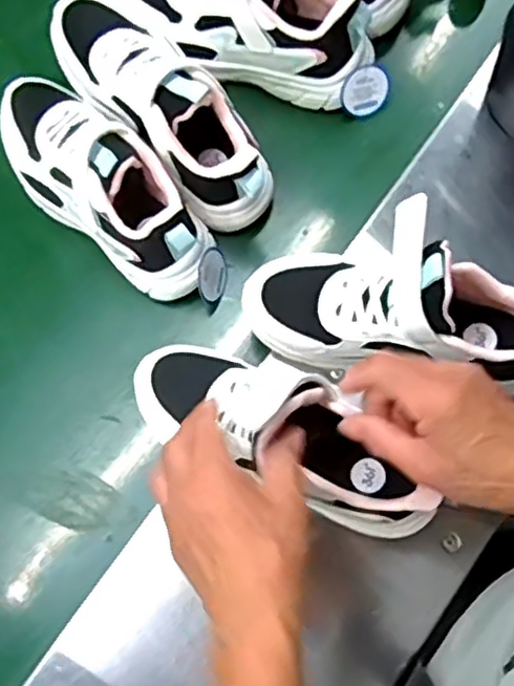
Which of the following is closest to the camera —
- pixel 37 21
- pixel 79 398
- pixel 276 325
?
pixel 276 325

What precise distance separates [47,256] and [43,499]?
0.215m

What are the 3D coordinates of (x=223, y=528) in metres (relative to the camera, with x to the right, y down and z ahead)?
(-0.018, 0.104, 0.394)

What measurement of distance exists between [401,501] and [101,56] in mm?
436

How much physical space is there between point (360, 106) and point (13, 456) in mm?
448

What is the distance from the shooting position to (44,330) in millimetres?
632

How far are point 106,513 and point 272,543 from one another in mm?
250

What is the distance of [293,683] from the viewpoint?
0.352 m

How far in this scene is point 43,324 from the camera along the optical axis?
63.3 cm

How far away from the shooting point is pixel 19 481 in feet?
1.981

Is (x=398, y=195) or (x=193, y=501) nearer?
(x=193, y=501)

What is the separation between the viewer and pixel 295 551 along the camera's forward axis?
393 millimetres

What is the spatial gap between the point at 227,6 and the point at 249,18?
0.087ft

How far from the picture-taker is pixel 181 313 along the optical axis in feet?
2.103

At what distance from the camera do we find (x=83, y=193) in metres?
0.584

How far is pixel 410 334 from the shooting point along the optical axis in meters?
0.506

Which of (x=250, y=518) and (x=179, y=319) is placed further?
(x=179, y=319)

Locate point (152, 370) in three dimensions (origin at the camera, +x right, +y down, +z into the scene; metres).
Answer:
(-0.081, 0.022, 0.552)

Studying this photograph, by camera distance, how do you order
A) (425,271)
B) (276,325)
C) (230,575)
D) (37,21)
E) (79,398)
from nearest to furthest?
(230,575)
(425,271)
(276,325)
(79,398)
(37,21)

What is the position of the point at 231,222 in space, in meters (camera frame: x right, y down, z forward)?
(-0.023, -0.107, 0.640)

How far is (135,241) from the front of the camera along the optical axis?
0.573 m

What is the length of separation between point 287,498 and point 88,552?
0.824 ft

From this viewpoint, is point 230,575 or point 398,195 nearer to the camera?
point 230,575
